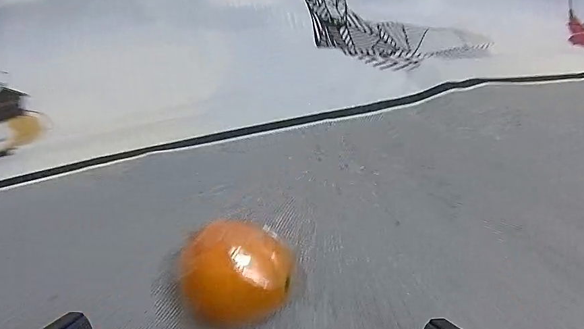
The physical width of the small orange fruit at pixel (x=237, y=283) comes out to 4 centimeters.
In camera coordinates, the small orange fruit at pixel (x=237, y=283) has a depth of 16 centimeters.
